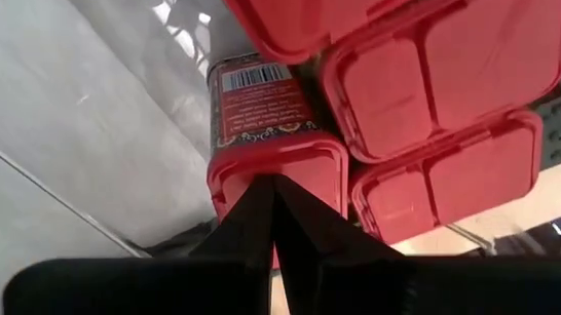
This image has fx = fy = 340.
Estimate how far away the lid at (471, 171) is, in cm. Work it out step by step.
Actual size ≈ 6.9 cm
Opposite edges: (358, 214), (540, 146)
Apparent size = √((540 - 358)² + (214 - 146)²) = 194 px
Distance = focal length × actual size / apparent size = 340 × 6.9 / 194 = 12.1 cm
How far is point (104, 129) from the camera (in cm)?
19.6
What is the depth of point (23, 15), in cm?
15.6
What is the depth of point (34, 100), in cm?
18.0
